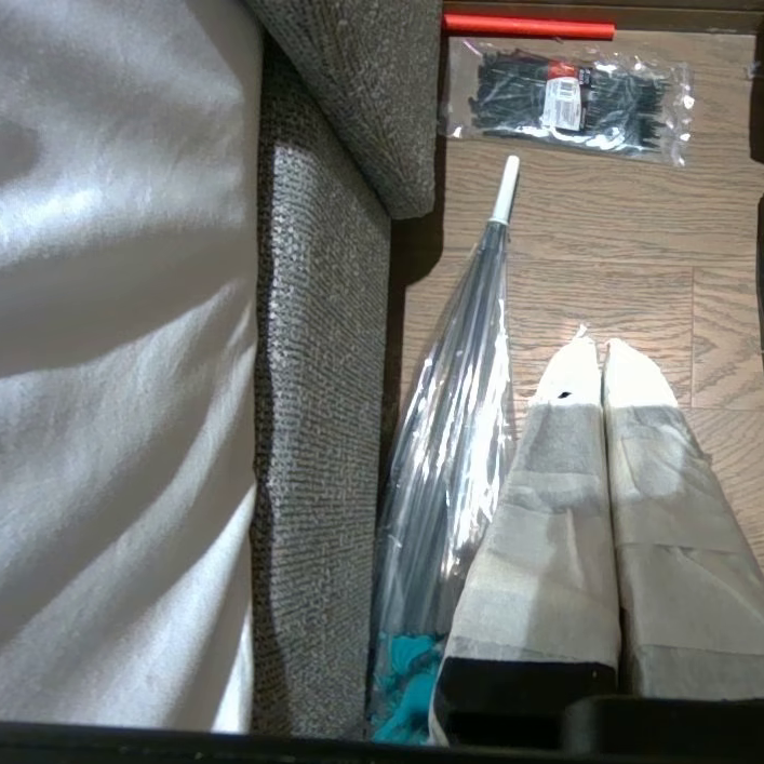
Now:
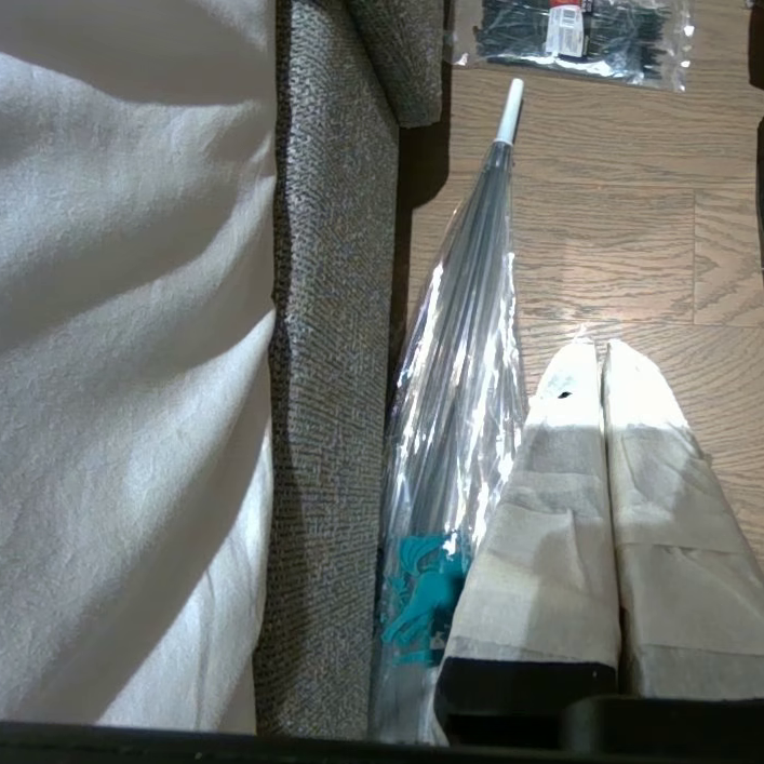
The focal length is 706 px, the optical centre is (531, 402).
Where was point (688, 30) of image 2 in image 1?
[688, 102]
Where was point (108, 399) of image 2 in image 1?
[68, 679]
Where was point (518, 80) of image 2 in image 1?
[514, 154]
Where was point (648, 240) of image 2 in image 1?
[646, 319]
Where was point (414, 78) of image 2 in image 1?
[405, 184]
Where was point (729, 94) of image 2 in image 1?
[730, 169]
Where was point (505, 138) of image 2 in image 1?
[500, 217]
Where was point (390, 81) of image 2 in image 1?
[380, 190]
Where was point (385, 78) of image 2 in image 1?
[374, 187]
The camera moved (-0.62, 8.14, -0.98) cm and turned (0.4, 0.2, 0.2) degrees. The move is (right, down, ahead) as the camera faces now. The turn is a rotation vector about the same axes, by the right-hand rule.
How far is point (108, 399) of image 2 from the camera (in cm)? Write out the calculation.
In image 1: (68, 679)
Lens distortion: small
With the camera's turn undone = (68, 679) rotated by (-0.4, -0.2, -0.2) degrees = (64, 687)
Parallax in y = 687 − 399 = 288 px
Pixels from centre = 687 − 402 = 285 px
Depth = (focal length × move down − pixels from centre × move ahead) ÷ parallax = (706 × 8.14 − 285 × (-0.98)) ÷ 288 = (5746.84 − (-279.3)) ÷ 288 = 6026.14 ÷ 288 = 20.9 cm
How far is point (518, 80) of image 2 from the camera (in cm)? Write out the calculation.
In image 1: (514, 154)
Lens distortion: small
With the camera's turn undone = (514, 154) rotated by (-0.4, -0.2, -0.2) degrees = (511, 160)
Parallax in y = 160 − 80 = 80 px
Pixels from centre = 160 − 402 = -242 px
Depth = (focal length × move down − pixels from centre × move ahead) ÷ parallax = (706 × 8.14 − (-242) × (-0.98)) ÷ 80 = (5746.84 − 237.16) ÷ 80 = 5509.68 ÷ 80 = 68.9 cm
